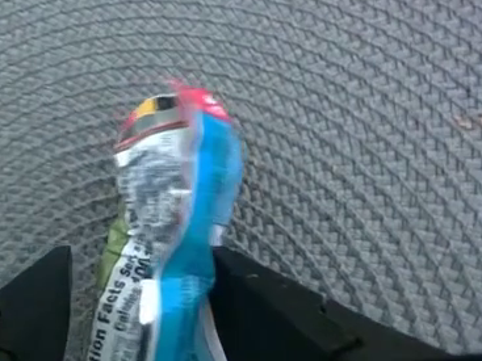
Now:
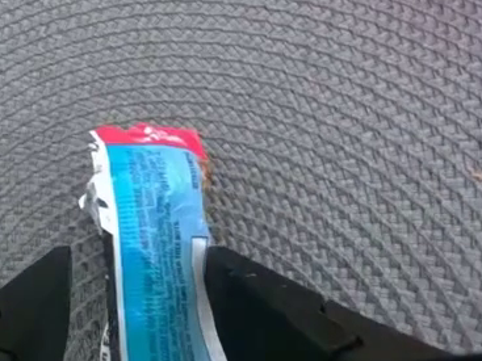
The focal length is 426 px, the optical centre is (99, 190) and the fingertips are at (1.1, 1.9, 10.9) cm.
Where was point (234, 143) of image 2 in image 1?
[216, 93]
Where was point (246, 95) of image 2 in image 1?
[227, 41]
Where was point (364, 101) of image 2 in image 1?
[351, 49]
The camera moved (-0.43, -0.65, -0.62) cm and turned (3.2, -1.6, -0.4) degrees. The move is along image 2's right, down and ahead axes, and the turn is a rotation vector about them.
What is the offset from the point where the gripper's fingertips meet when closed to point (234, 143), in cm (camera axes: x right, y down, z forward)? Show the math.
Same point in image 1: (216, 93)
Lens distortion: small
Corrected for the turn = (216, 93) rotated by (-3.2, 1.6, 0.4) degrees = (228, 118)
Disparity in y = 118 − 143 = -25 px
Pixels from centre = 118 − 190 = -72 px
Depth = (focal length × move down − pixels from centre × move ahead) ÷ disparity = (426 × (-0.65) − (-72) × (-0.62)) ÷ (-25) = (-276.9 − 44.64) ÷ (-25) = -321.54 ÷ (-25) = 12.9 cm
Right of the camera = (x − centre x) × depth ÷ focal length = (234 − 99) × 12.9 ÷ 426 = 4.1 cm
Down from the camera = (y − centre y) × depth ÷ focal length = (143 − 190) × 12.9 ÷ 426 = -1.4 cm
Offset = (right, down, depth) − fingertips = (4.1, -1.4, 12.9) − (1.1, 1.9, 10.9) = (3.0, -3.3, 2.0) cm
Between the fingers? no
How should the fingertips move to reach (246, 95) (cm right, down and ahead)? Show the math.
Same point in image 1: (227, 41)
Lens distortion: small
Corrected for the turn = (227, 41) rotated by (-3.2, 1.6, 0.4) degrees = (239, 67)
Disparity in y = 67 − 95 = -28 px
Pixels from centre = 67 − 190 = -123 px
Depth = (focal length × move down − pixels from centre × move ahead) ÷ disparity = (426 × (-0.65) − (-123) × (-0.62)) ÷ (-28) = (-276.9 − 76.26) ÷ (-28) = -353.16 ÷ (-28) = 12.6 cm
Right of the camera = (x − centre x) × depth ÷ focal length = (246 − 99) × 12.6 ÷ 426 = 4.3 cm
Down from the camera = (y − centre y) × depth ÷ focal length = (95 − 190) × 12.6 ÷ 426 = -2.8 cm
Offset = (right, down, depth) − fingertips = (4.3, -2.8, 12.6) − (1.1, 1.9, 10.9) = (3.2, -4.7, 1.7) cm
Between the fingers? no
